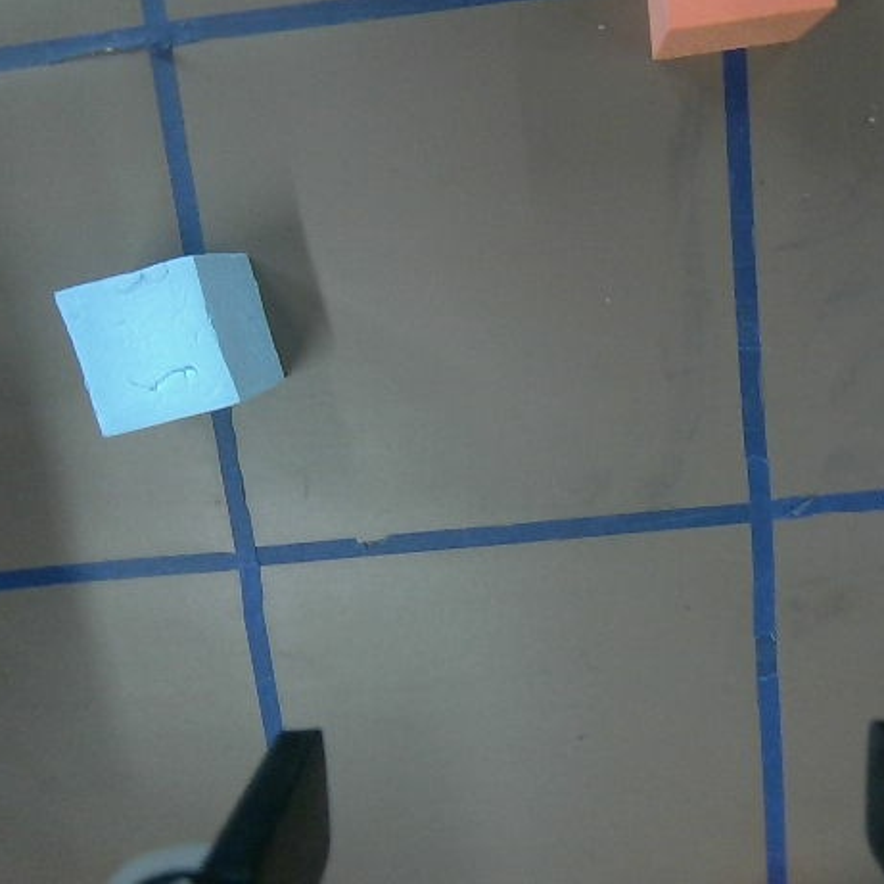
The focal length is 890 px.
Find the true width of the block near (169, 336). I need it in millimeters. 76 mm
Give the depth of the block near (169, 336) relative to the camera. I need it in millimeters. 348 mm
